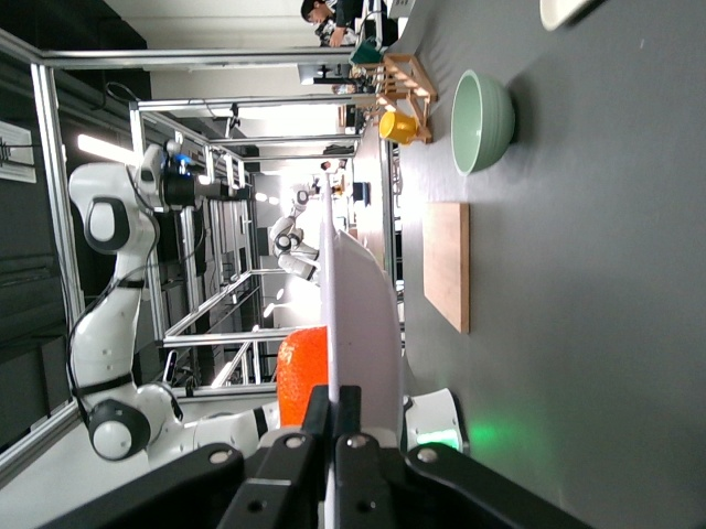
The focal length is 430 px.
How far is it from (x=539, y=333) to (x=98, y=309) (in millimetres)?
801

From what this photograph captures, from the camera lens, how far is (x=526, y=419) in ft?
1.81

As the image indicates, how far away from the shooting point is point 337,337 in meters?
0.17

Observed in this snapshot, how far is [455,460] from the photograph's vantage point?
10.7 cm

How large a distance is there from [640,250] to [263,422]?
0.75 m

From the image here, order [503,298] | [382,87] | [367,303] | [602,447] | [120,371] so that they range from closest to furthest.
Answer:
1. [367,303]
2. [602,447]
3. [503,298]
4. [120,371]
5. [382,87]

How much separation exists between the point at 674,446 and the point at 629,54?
30.0 cm

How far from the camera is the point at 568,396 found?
17.53 inches

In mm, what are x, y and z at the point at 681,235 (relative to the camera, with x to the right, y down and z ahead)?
(224, -21, 292)

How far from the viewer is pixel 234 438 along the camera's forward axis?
0.85m

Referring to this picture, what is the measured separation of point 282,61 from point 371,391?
1521 mm

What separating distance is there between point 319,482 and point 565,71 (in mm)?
455

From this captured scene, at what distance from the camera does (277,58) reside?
57.65 inches

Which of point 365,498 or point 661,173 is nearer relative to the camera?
point 365,498

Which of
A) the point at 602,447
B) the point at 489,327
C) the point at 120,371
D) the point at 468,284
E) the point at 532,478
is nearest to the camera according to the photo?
the point at 602,447

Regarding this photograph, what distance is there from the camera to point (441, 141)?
919 millimetres

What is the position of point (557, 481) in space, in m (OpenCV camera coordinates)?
(0.226, 0.242, 0.475)

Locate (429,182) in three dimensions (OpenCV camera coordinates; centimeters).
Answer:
(17.9, -20.5, 104.4)

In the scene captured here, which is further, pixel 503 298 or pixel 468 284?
pixel 468 284

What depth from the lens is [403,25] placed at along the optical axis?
1.36 metres

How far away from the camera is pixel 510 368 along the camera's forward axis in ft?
1.97

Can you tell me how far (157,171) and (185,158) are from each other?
0.07 metres

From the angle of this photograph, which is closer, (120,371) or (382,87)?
(120,371)
